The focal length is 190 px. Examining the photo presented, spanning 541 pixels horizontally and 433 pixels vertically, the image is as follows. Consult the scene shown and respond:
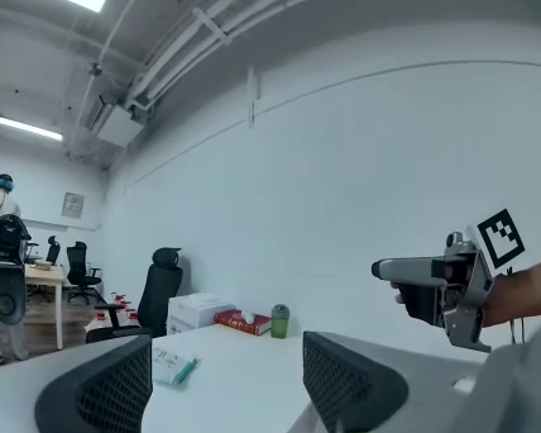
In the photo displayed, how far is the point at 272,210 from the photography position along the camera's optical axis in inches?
46.28

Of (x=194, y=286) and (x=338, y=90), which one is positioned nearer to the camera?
(x=338, y=90)

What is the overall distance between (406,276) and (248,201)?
114.1cm

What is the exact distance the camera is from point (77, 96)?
6.699 ft

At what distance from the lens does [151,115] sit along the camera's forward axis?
8.043 ft

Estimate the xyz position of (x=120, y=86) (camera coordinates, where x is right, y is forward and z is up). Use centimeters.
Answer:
(-197.9, 196.9, 192.7)

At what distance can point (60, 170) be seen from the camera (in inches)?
113.15

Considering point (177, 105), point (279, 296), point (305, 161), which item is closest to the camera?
point (279, 296)

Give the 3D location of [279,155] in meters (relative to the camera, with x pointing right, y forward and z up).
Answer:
(0.067, 1.240, 0.394)

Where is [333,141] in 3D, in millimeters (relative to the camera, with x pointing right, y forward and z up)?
(357, 1073, 423)

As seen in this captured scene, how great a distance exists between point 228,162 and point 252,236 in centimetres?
65.1

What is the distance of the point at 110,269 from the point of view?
2.652 m

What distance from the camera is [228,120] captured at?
5.246ft

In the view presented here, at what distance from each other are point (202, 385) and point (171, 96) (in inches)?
130.73

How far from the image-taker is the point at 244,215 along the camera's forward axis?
4.196 ft

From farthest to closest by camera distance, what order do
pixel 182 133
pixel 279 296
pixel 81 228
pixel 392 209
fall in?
pixel 81 228, pixel 182 133, pixel 279 296, pixel 392 209

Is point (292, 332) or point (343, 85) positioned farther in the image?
point (343, 85)

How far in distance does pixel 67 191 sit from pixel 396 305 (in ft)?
19.215

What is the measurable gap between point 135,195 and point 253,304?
2522 mm

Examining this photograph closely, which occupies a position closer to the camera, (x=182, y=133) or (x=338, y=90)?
(x=338, y=90)

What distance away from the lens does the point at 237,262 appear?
1.220 m

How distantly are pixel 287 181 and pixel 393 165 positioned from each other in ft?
1.871

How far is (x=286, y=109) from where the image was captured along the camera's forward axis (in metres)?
1.295
